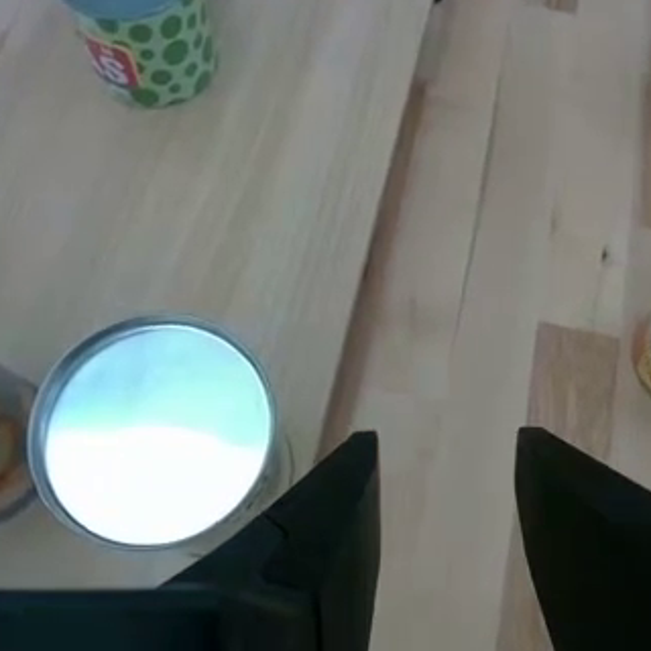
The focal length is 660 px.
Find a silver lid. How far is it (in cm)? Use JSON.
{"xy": [153, 430], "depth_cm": 18.7}
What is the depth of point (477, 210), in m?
0.383
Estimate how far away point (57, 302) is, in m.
0.299
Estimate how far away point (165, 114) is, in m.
0.336
